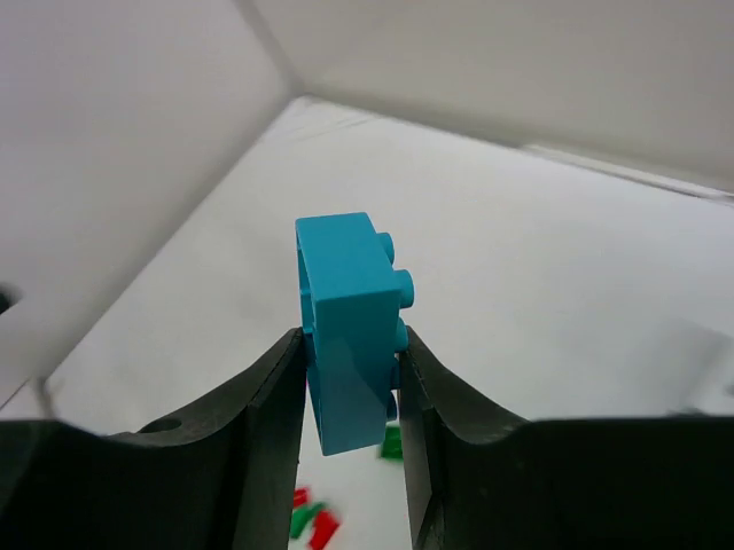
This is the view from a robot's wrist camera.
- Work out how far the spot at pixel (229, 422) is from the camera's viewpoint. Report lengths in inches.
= 2.9
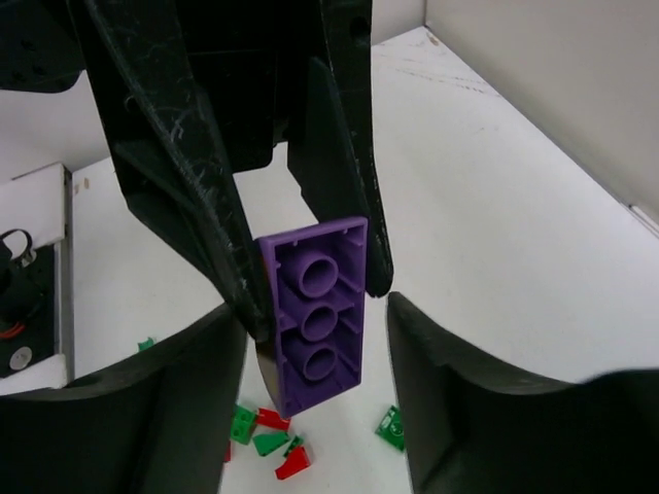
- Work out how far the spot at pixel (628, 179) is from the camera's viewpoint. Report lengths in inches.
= 19.4
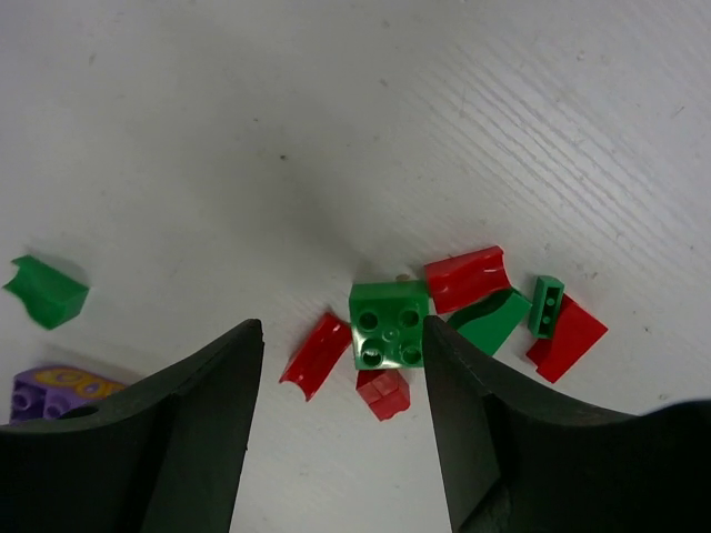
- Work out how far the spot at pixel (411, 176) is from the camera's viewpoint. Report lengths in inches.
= 6.9
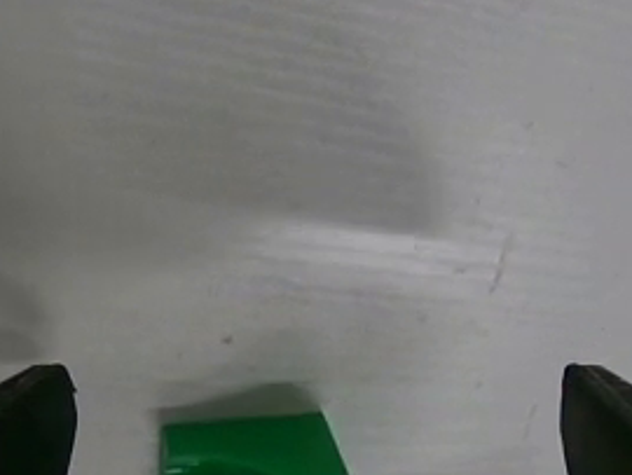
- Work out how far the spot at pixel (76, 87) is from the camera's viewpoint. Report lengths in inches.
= 5.4
